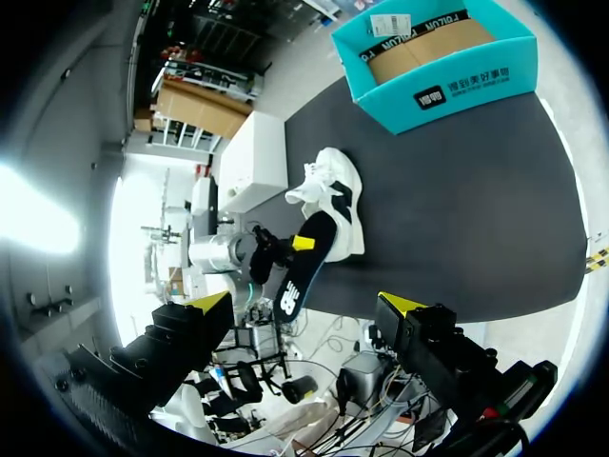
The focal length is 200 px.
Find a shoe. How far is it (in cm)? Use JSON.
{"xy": [330, 189], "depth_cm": 44.1}
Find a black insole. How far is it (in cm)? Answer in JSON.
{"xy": [320, 226], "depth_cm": 42.3}
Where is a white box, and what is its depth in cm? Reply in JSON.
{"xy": [252, 162], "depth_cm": 61.3}
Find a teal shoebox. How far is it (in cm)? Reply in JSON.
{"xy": [449, 94], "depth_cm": 23.3}
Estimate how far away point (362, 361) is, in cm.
97.5
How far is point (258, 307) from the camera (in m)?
2.144
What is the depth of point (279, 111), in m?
2.360
